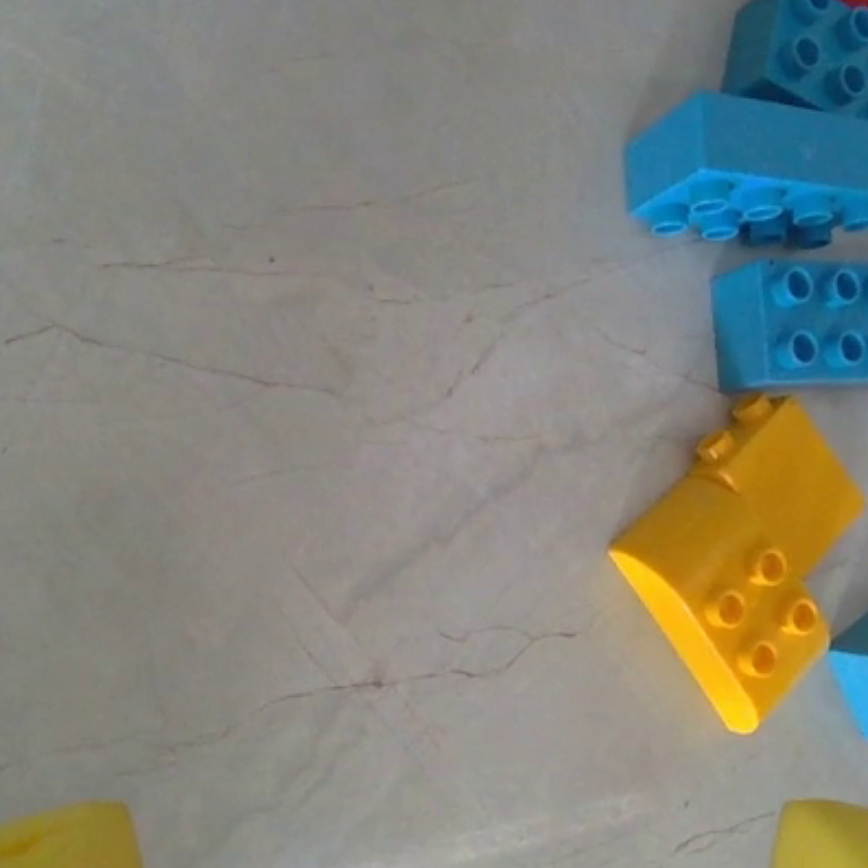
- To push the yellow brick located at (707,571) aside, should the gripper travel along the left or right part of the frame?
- Right
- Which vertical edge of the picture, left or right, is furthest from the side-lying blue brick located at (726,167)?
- Left
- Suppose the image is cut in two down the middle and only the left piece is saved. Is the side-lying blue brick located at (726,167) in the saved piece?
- No
